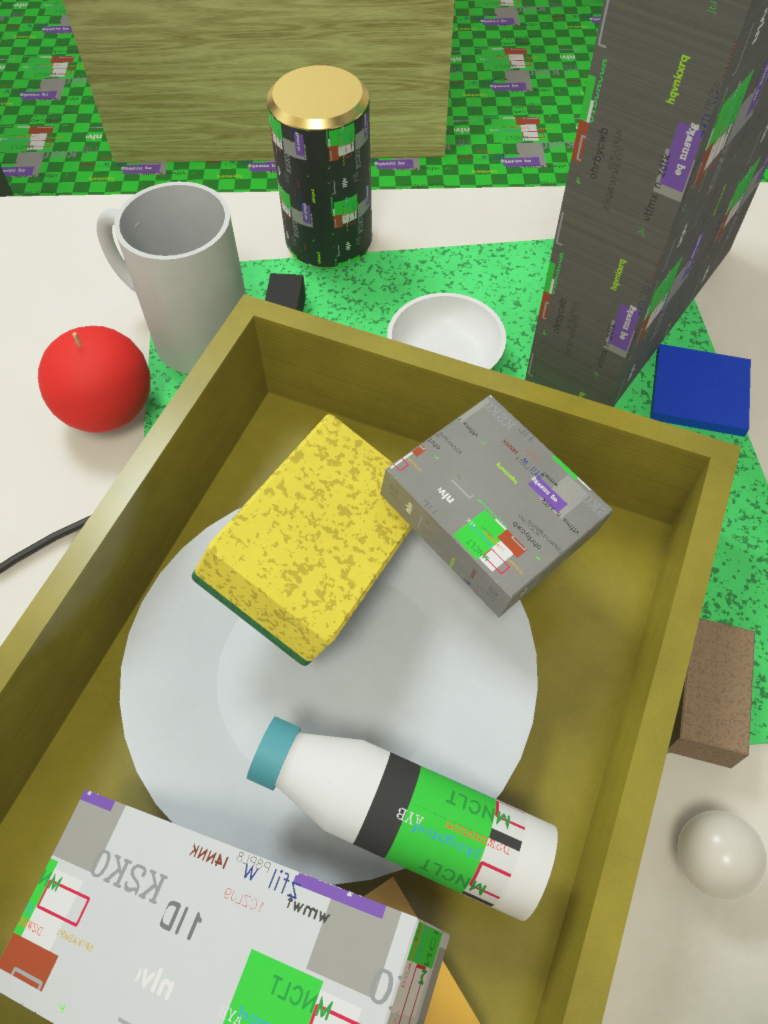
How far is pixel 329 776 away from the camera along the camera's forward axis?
1.197 ft

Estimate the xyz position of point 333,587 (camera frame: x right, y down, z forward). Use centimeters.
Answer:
(-2.4, 3.6, 40.9)

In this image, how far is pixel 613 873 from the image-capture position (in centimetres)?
34.4

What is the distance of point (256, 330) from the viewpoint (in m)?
0.52

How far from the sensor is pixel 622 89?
384 millimetres

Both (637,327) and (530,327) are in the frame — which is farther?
(530,327)

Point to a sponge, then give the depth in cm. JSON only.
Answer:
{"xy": [307, 543], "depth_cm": 41.4}

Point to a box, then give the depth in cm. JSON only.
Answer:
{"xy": [494, 503], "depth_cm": 42.3}

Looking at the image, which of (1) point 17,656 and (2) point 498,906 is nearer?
(2) point 498,906

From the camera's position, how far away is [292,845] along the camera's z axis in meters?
0.40

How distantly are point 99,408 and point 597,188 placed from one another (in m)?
0.31

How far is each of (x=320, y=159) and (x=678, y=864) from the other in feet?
1.52

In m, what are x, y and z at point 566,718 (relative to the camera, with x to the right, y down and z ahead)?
(0.097, 0.110, 0.451)

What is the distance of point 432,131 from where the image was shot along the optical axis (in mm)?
1696

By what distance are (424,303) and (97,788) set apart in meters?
0.37

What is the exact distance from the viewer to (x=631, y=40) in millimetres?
366

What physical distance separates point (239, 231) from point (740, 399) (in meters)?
0.39

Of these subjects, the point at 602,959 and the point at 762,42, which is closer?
the point at 602,959

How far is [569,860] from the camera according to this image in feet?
1.36
